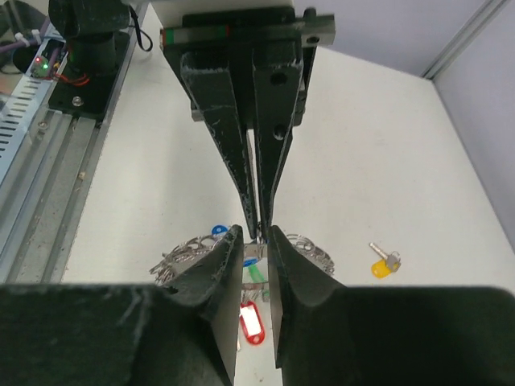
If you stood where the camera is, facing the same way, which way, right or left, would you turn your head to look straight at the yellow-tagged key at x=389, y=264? right
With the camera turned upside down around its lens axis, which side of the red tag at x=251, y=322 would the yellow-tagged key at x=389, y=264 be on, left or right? left
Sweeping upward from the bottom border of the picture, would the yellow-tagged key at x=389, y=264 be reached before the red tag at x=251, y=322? no
